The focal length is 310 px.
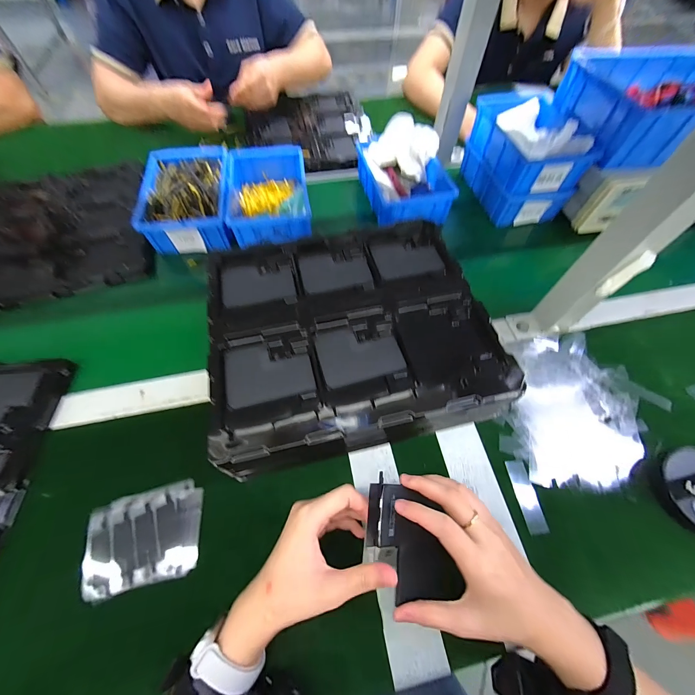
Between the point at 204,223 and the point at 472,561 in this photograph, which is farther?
the point at 204,223

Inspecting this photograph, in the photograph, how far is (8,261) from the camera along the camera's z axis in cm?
51.9

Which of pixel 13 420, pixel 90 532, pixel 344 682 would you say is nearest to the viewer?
pixel 344 682

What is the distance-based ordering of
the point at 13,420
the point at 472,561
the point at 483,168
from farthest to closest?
the point at 483,168
the point at 13,420
the point at 472,561

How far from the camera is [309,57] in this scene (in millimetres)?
750

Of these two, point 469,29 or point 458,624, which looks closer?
point 458,624

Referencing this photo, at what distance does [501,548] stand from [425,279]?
29.4cm

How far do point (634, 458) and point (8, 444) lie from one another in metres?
0.752

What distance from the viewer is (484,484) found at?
1.153 ft

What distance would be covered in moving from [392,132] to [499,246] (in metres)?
0.304

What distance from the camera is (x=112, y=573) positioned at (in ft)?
0.997

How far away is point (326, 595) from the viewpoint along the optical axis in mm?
231

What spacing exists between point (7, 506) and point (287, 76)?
0.925 meters

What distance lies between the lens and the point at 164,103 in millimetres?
646

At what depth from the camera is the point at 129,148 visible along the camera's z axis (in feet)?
2.676

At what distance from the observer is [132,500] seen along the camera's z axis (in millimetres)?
334

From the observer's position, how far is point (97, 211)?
0.576 metres

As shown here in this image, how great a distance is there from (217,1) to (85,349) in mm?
856

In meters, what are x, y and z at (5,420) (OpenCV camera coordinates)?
(-0.414, 0.089, 0.370)

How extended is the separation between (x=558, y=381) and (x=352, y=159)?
57.5 cm

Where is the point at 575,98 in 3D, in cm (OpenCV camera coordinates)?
(39.5, -43.2, 53.0)

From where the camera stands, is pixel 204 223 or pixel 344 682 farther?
pixel 204 223

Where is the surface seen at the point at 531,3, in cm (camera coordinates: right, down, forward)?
(46.6, -87.2, 77.5)
